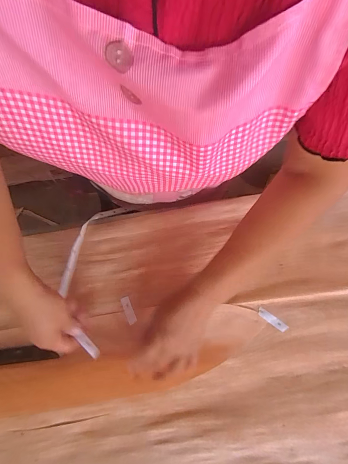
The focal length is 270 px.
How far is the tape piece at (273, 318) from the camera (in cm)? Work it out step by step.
Opposite edges: (258, 309), (286, 330)
Real span ≈ 5.6 cm
Span in the image = sqrt((286 - 258)^2 + (330 - 309)^2) = 35 px
Depth = focal length * real span / span in the image = 270 * 5.6 / 35 = 43.2 cm
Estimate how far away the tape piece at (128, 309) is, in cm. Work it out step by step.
Opposite edges: (123, 297), (133, 324)
Real span ≈ 4.6 cm
Span in the image = sqrt((133 - 123)^2 + (324 - 297)^2) = 29 px
Depth = focal length * real span / span in the image = 270 * 4.6 / 29 = 42.8 cm
